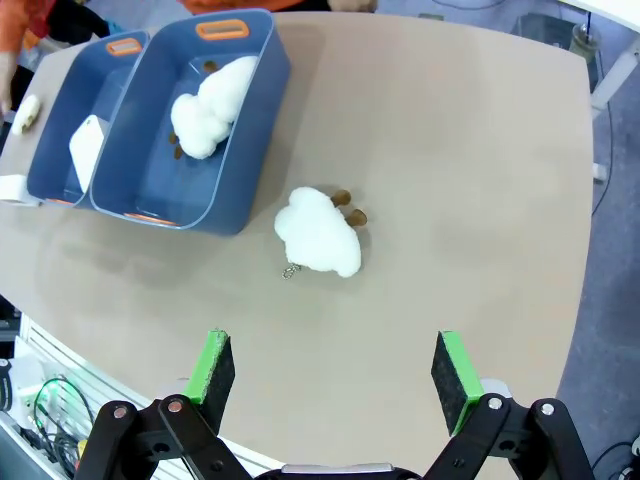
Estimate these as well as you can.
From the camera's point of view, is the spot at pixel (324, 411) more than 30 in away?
no
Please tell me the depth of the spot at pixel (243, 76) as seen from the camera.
around 15.5 in
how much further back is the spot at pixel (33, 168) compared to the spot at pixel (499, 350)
around 4.3 in
